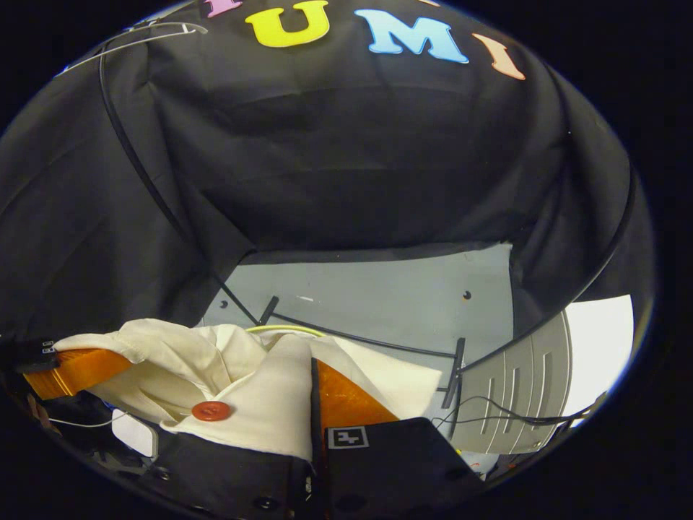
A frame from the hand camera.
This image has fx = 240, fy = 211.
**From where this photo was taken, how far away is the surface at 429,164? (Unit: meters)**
0.801 m

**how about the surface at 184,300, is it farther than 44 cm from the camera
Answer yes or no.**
yes

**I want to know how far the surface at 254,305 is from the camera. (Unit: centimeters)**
100.6 cm

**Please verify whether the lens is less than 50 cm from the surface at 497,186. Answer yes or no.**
no

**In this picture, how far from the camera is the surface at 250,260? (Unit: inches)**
46.9 in

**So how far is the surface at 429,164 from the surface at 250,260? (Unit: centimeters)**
103.8 cm

